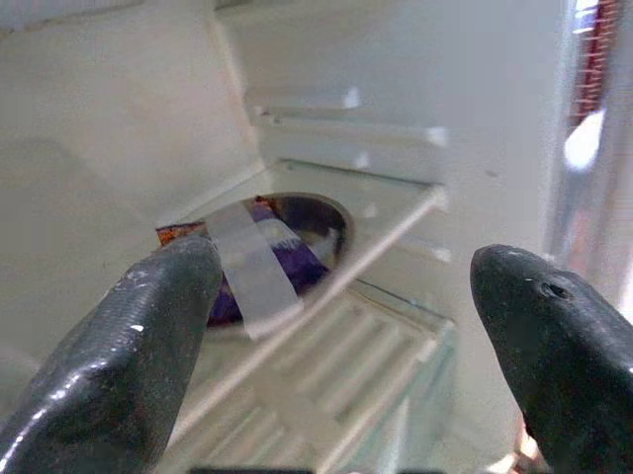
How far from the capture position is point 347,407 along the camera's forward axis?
0.381 meters

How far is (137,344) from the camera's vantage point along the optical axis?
61 mm

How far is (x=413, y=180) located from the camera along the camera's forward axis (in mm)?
370

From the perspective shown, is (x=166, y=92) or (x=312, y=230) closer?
(x=312, y=230)

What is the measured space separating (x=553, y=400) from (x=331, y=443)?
1.072ft

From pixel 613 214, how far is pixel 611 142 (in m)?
0.054

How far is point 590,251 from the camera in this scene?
30.5 cm

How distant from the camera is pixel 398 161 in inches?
14.50

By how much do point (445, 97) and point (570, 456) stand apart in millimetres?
281

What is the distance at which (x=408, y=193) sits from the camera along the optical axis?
1.219ft

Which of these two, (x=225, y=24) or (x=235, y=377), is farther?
(x=225, y=24)

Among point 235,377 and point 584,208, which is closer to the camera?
point 235,377

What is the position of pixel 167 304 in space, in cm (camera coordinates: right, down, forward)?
(-2.7, 1.2, 7.1)

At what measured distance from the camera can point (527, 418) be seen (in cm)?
7.7

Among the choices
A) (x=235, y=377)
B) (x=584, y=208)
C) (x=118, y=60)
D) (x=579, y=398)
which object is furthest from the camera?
(x=118, y=60)

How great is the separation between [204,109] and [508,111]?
1.063ft

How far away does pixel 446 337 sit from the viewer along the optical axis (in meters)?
0.453

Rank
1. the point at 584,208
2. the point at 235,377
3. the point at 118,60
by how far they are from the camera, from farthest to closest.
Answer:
the point at 118,60, the point at 584,208, the point at 235,377

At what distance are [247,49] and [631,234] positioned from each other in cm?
38.2

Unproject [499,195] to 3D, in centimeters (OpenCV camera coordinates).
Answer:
(14.7, -3.6, 32.2)

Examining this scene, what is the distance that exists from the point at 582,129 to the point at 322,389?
0.315 meters

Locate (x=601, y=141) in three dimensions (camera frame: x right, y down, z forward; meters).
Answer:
(0.185, -0.063, 0.256)

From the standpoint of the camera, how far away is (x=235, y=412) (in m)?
0.397
